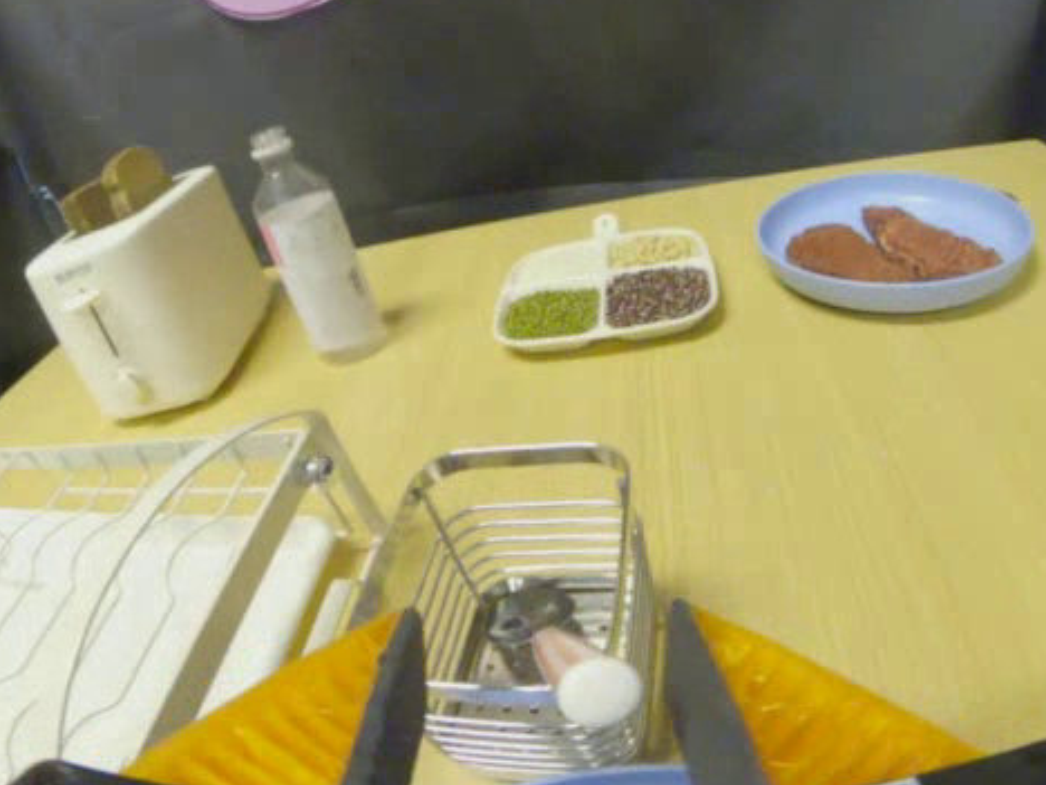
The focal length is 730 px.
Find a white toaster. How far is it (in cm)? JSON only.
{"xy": [146, 282], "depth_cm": 48.2}
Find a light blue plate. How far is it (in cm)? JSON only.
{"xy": [962, 204], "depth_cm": 47.1}
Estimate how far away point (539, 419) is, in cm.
41.4
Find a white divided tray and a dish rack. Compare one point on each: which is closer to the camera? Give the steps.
White divided tray: at (584, 267), depth ≈ 53.4 cm
Dish rack: at (48, 596), depth ≈ 34.3 cm
Compare the depths: 34.3 < 53.4
Closer to the camera: dish rack
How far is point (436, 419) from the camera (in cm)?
44.2
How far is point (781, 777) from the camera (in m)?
0.081
